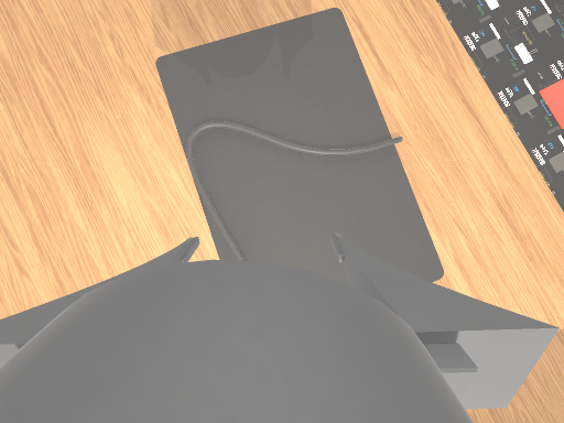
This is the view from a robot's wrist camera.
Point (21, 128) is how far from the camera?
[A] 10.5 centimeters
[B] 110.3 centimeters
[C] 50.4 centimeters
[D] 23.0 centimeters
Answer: D
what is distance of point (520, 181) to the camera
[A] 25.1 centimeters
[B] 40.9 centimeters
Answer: A
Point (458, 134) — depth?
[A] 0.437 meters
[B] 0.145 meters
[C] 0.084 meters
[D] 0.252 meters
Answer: D
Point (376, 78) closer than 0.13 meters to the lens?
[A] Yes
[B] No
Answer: B
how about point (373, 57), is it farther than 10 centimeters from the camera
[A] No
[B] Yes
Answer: B
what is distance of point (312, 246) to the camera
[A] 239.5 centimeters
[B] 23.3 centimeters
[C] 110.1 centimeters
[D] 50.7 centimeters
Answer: B
